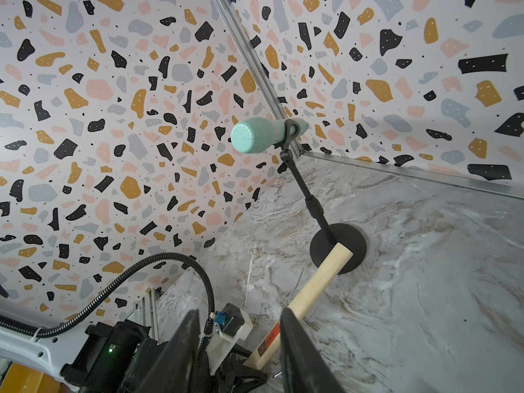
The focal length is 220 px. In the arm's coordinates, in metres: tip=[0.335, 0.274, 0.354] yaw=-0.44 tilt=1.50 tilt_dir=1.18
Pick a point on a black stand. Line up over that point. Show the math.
Black stand: pixel (343, 233)
Going straight down, the gripper lands: below the picture
Gap right in the picture: about 0.072 m
Gap up in the picture: about 0.316 m
Picture right, in the arm's axes = (cos(yaw), sin(yaw)) = (cos(-0.44), sin(-0.44)) = (0.905, -0.426)
Picture up, in the arm's axes = (-sin(yaw), cos(yaw)) = (0.426, 0.905)
Move = gap right * picture right + gap up * picture up = 0.072 * (0.905, -0.426) + 0.316 * (0.426, 0.905) = (0.200, 0.255) m
Target = tip + move = (0.335, 0.274) + (0.200, 0.255) = (0.535, 0.529) m
Distance to move = sqrt(0.200^2 + 0.255^2) = 0.324 m
Already lined up (within 0.02 m)? 0.324 >= 0.02, so no
